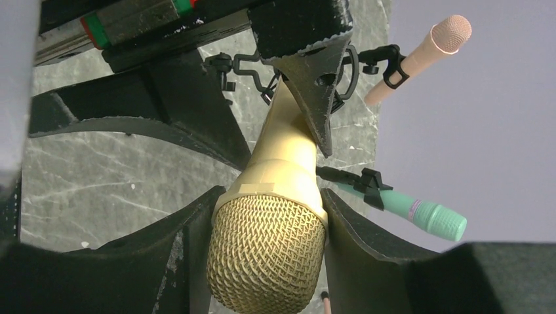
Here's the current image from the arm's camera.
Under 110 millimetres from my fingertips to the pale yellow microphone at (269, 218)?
Yes

